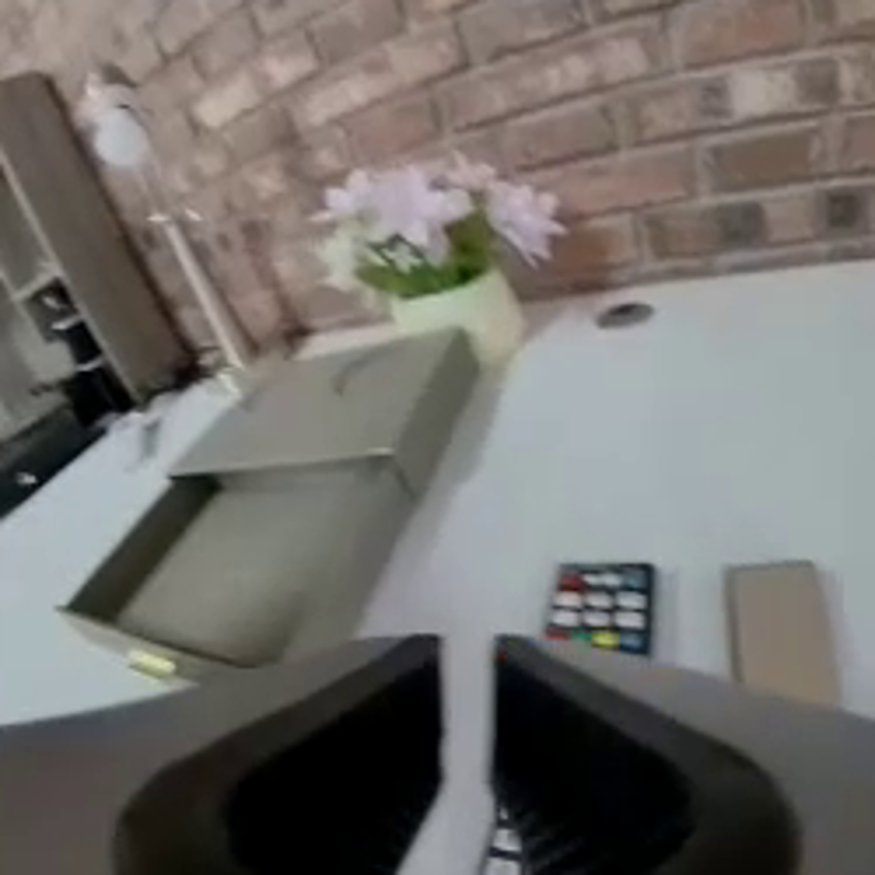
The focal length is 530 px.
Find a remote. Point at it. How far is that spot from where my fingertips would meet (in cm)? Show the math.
Where the fingertips would meet: at (431, 635), depth: about 10.7 cm
Remote: at (596, 607), depth: about 22.6 cm
Ahead = object depth - fingertip depth = 22.6 - 10.7 = 11.9 cm
Right of the fingertips: about 6.7 cm
Down from the fingertips: about 4.7 cm
Total distance = sqrt(ahead^2 + right^2 + down^2) = sqrt(11.9^2 + 6.7^2 + 4.7^2) = 14.4 cm
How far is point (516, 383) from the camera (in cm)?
45.9
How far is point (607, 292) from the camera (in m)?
0.56
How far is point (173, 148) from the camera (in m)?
0.69
